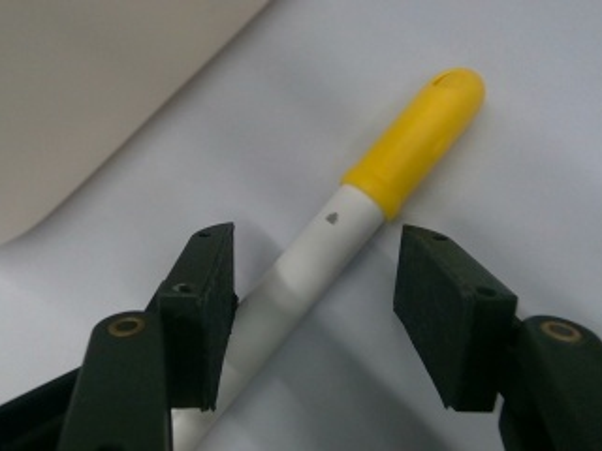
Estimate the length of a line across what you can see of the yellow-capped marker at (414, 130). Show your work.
Physical size ≈ 1.5 cm
Endpoints: (399, 118), (441, 153)
Size in pixels = √((441 − 399)² + (153 − 118)²) = 55 px
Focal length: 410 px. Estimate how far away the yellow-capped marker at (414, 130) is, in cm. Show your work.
Distance from the camera = focal length × physical size / size in pixels = 410 × 1.5 / 55 = 11.2 cm
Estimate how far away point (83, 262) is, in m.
0.126
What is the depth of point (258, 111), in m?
0.132
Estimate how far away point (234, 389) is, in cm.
10.1
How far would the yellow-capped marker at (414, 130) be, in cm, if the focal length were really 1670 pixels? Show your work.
Distance from the camera = focal length × physical size / size in pixels = 1670 × 1.5 / 55 = 45.5 cm
